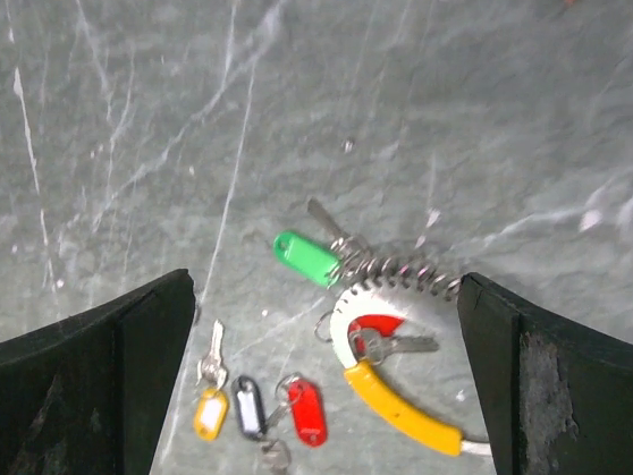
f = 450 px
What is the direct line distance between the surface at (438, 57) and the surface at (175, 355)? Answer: I get 19 centimeters.
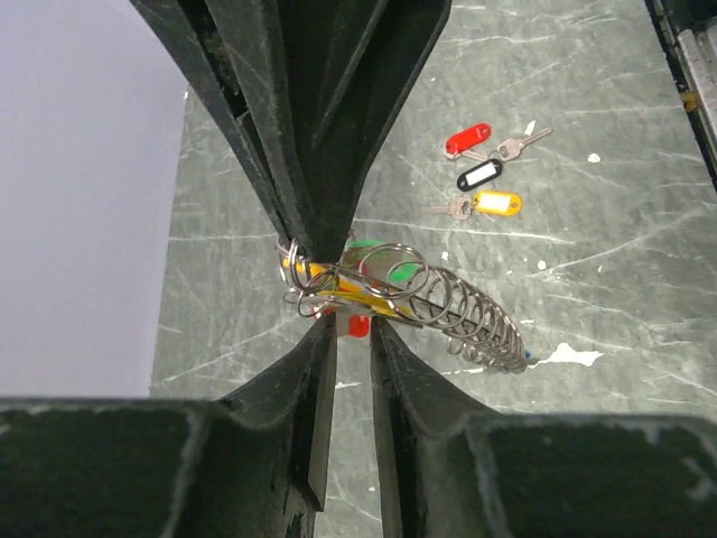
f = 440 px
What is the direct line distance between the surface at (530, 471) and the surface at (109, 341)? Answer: I get 72 centimeters.
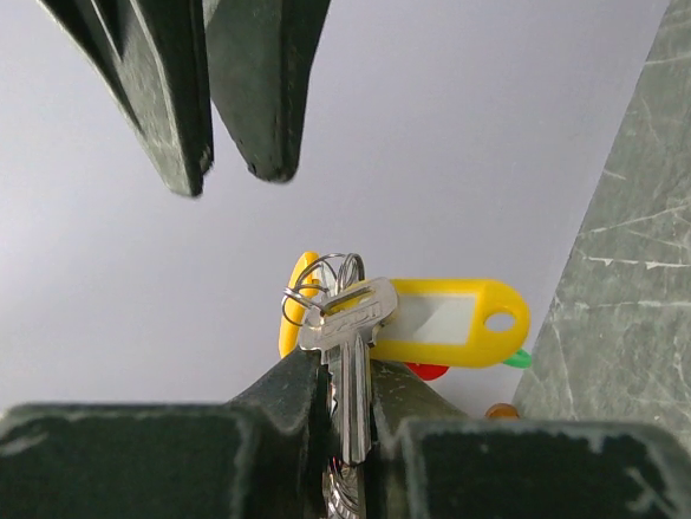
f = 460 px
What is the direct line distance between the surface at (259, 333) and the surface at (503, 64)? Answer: I get 49 centimeters.
